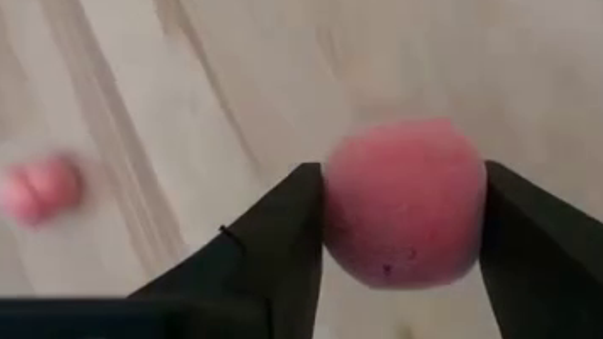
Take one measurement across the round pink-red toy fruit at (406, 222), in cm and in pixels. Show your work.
True size ≈ 2.9 cm
Endpoints: (404, 123), (408, 289)
Size in pixels = sqrt((408 - 404)^2 + (289 - 123)^2) = 166 px
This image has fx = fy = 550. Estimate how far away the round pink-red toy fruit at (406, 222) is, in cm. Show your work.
Distance = focal length * true size / size in pixels = 550 * 2.9 / 166 = 9.6 cm
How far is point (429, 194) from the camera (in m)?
0.090
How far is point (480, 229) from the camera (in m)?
0.095
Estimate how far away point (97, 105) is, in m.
0.248
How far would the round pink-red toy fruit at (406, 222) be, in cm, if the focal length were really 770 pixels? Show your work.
Distance = focal length * true size / size in pixels = 770 * 2.9 / 166 = 13.5 cm
